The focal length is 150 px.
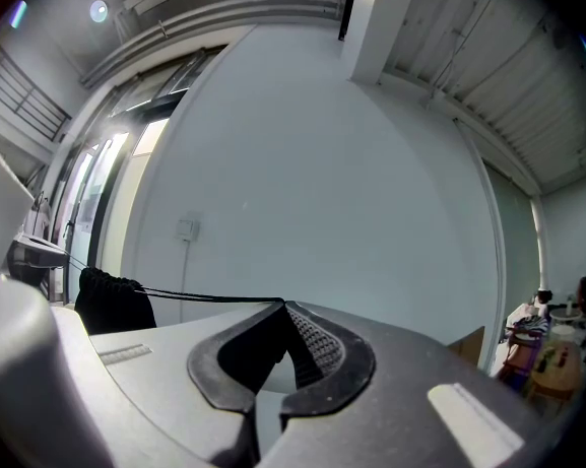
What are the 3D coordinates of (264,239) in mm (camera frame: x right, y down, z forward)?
(-104, 19, 551)

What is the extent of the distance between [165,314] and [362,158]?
110.4 centimetres

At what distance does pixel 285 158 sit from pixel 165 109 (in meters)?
1.791

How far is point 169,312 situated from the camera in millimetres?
477

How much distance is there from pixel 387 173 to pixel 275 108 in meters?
0.667

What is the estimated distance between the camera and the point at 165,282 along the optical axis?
499mm

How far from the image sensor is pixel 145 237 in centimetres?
52.4

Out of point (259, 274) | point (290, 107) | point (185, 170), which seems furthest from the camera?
point (290, 107)

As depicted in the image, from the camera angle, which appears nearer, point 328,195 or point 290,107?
point 328,195

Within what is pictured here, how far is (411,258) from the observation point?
56.7cm

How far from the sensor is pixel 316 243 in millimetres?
558

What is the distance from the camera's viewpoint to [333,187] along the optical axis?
60.0cm

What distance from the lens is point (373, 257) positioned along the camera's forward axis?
0.559 m

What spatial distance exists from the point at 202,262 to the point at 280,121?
74.9 cm

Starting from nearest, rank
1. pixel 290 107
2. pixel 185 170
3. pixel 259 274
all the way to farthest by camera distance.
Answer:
pixel 259 274, pixel 185 170, pixel 290 107

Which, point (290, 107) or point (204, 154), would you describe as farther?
point (290, 107)

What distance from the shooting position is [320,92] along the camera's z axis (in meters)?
0.709

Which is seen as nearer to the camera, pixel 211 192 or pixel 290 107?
pixel 211 192

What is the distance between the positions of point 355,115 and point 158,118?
6.672 ft

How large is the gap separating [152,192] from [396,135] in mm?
1338

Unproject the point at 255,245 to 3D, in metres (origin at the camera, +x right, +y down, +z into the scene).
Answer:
(-0.137, 0.042, 0.546)

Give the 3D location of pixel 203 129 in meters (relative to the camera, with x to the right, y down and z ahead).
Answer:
(-0.475, -0.561, 0.636)

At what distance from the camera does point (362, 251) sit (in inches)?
22.08
